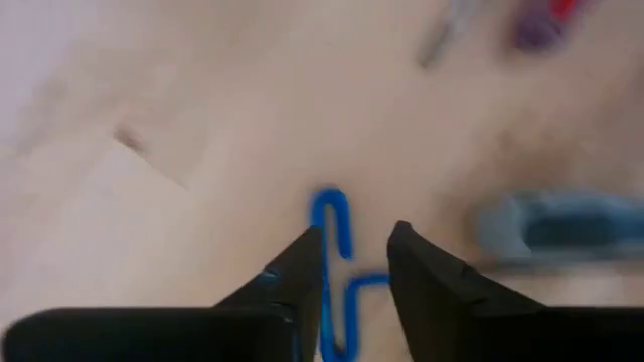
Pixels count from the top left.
axial distance tip to the small blue bent hook at pixel (344, 229):
30 millimetres
